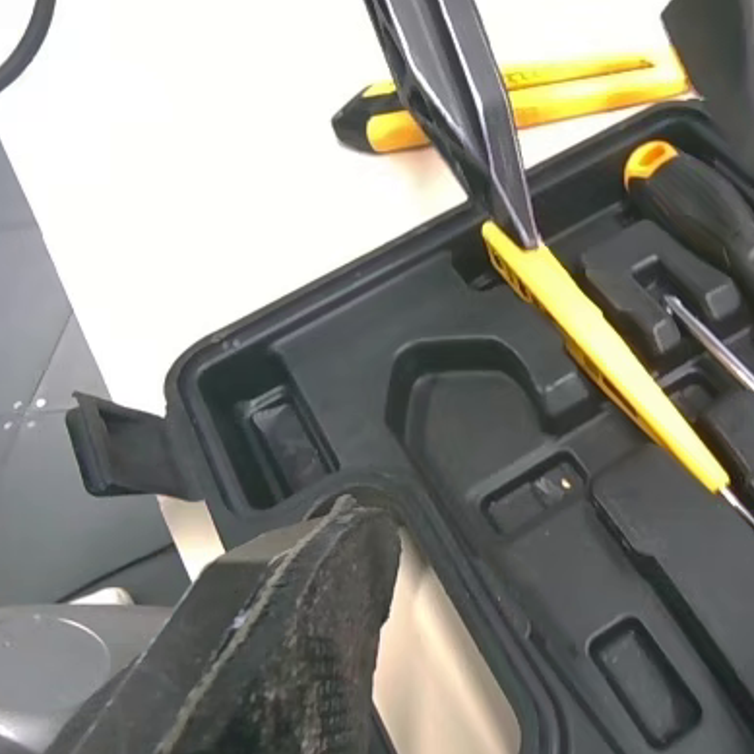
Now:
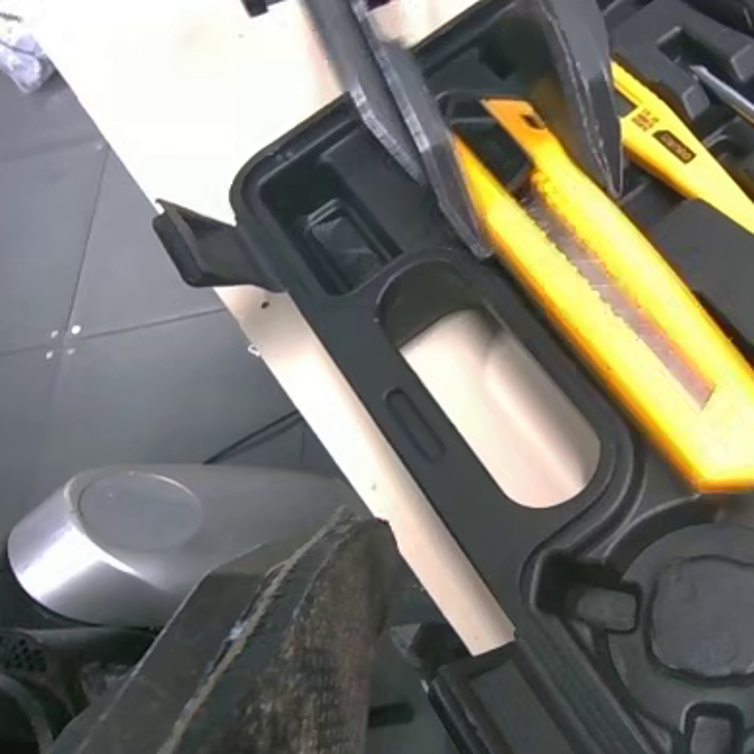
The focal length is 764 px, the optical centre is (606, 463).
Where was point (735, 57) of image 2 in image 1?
[711, 294]
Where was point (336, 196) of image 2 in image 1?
[283, 384]
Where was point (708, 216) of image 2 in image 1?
[667, 463]
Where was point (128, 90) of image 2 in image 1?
[96, 236]
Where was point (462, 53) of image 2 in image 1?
[434, 255]
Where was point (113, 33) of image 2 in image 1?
[94, 177]
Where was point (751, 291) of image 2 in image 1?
[705, 560]
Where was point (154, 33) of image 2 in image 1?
[134, 182]
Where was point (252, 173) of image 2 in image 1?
[193, 360]
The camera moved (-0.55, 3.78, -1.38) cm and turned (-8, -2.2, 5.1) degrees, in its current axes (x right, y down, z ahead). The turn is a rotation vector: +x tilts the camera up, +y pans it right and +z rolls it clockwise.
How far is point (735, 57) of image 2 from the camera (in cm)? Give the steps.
In image 1: (711, 294)
Lens distortion: small
Without the rotation = (711, 294) rotated by (8, 2.2, -5.1) degrees = (725, 166)
Disparity in y = 166 − 57 = 109 px
Pixels from centre = 166 − 463 = -297 px
Depth = (focal length × move down − pixels from centre × move ahead) / disparity = (764 × 3.78 − (-297) × (-1.38)) / 109 = (2887.92 − 409.86) / 109 = 2478.06 / 109 = 22.7 cm
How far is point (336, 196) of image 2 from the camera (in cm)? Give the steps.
In image 1: (283, 384)
Lens distortion: small
Without the rotation = (283, 384) rotated by (8, 2.2, -5.1) degrees = (300, 304)
Disparity in y = 304 − 196 = 108 px
Pixels from centre = 304 − 463 = -159 px
Depth = (focal length × move down − pixels from centre × move ahead) / disparity = (764 × 3.78 − (-159) × (-1.38)) / 108 = (2887.92 − 219.42) / 108 = 2668.5 / 108 = 24.7 cm
